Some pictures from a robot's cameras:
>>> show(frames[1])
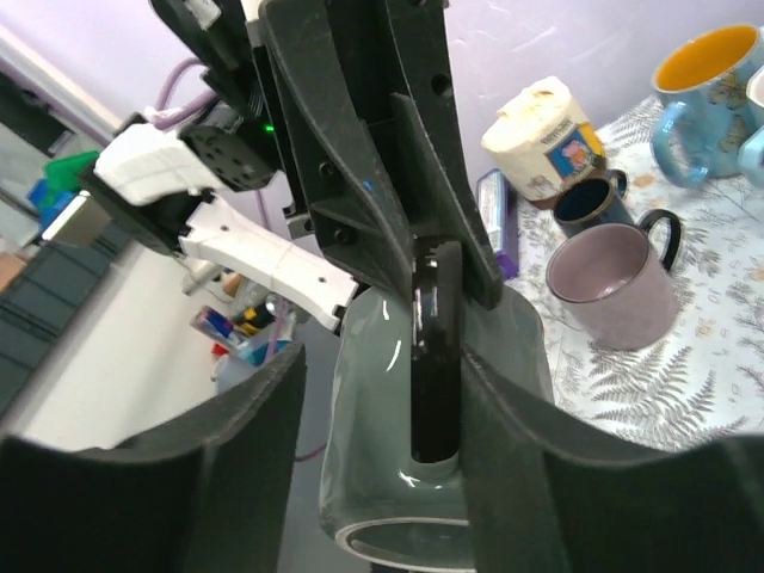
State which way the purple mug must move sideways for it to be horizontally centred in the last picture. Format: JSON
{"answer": "left"}

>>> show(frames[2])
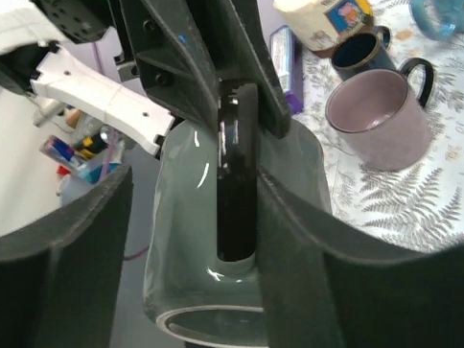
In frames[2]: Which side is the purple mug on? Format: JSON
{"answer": "right"}

